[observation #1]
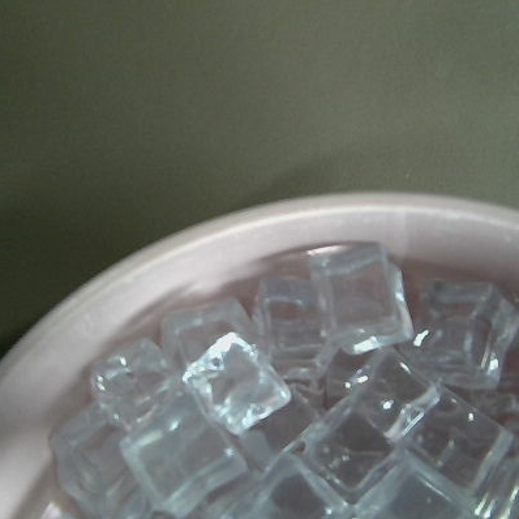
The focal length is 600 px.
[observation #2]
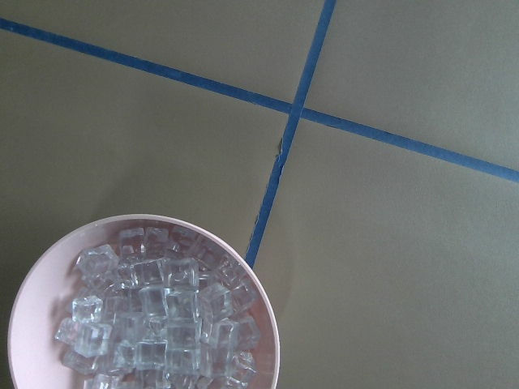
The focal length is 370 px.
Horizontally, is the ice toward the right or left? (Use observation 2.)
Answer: left
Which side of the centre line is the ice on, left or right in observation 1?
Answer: right
